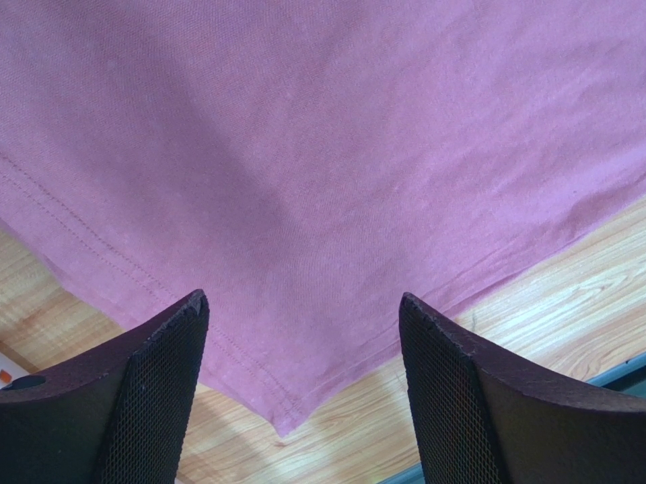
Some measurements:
Query: Say whether the point at (468,197) is located less than 0.11 m from the camera that shot this. Format: JSON
Result: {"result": false}
Query: Say whether the point at (14,335) is located less than 0.4 m from the camera that shot this. Format: JSON
Result: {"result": true}
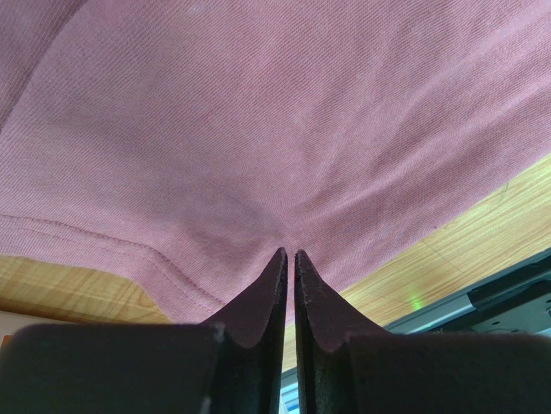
Query: Say whether the point at (384,255) is located less than 0.34 m from the camera that shot this. Format: JSON
Result: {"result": true}
Query: Say whether the point at (283,263) is located less than 0.05 m from the camera that shot this. Format: JSON
Result: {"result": false}
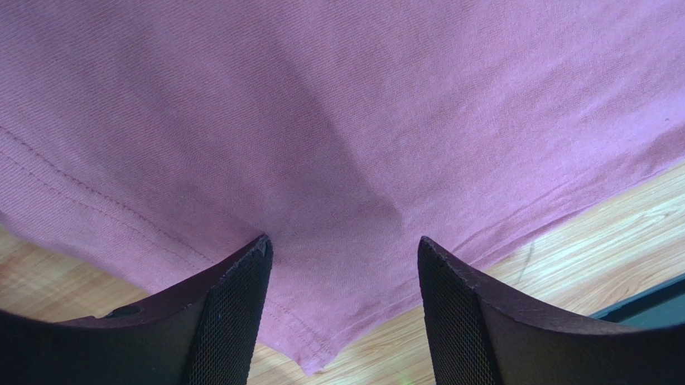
Query: Say whether the point at (124,194) is located less than 0.2 m from the camera that shot this. Format: JSON
Result: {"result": true}
Query: Say whether the point at (579,250) is located less than 0.13 m from the camera that shot this. Format: JSON
Result: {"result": false}
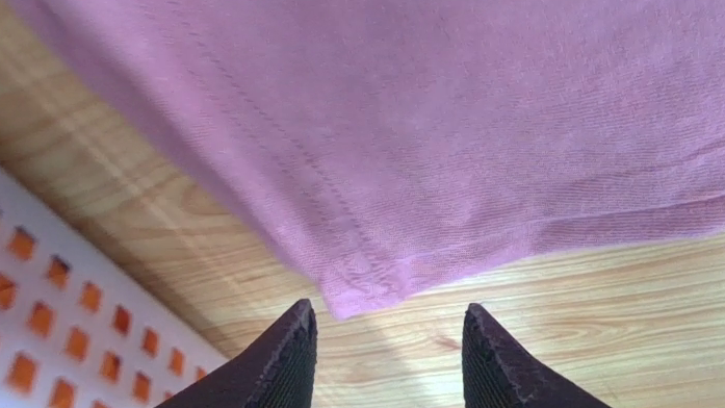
Query: Say whether the point at (534,257) is located less than 0.26 m from the camera that shot this. Format: JSON
Result: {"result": true}
Query: Say whether the point at (281,331) is located less than 0.3 m from the camera that shot this. Format: JSON
Result: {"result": true}
